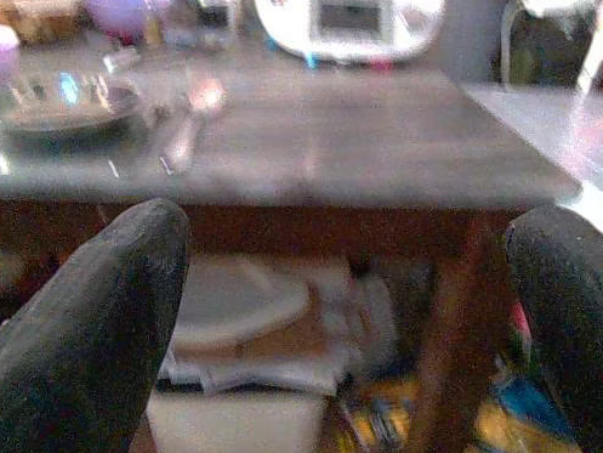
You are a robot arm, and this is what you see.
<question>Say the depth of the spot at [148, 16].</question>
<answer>Somewhere near 74.1 cm.</answer>
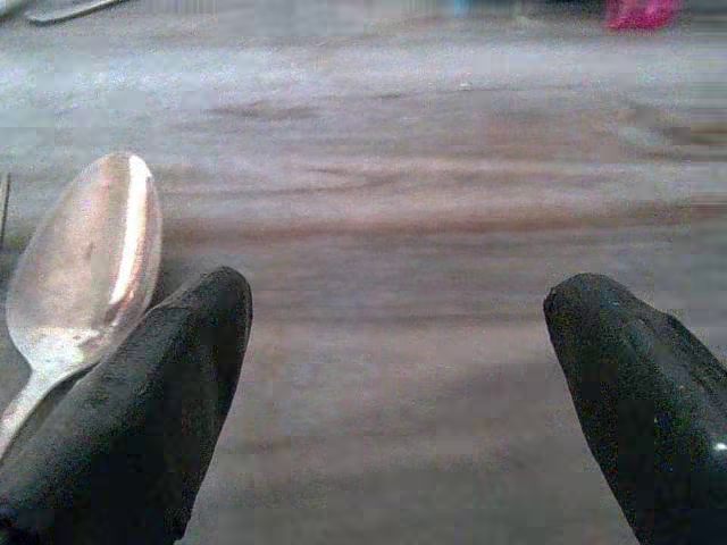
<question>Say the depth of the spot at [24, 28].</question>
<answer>Somewhere near 23.5 cm.</answer>
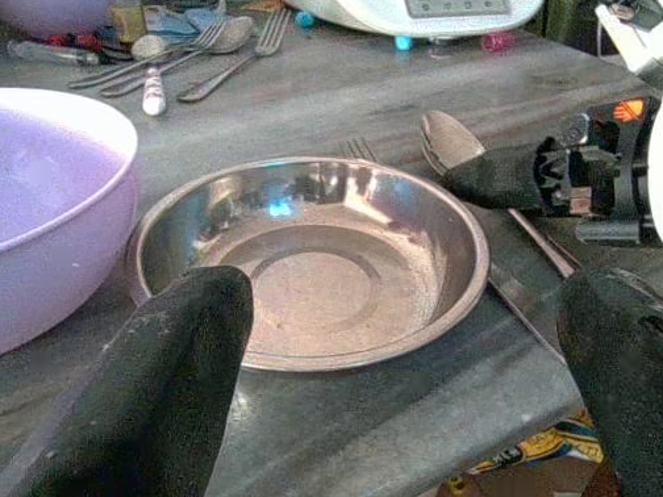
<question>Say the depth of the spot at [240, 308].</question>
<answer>Somewhere near 9.9 cm.</answer>
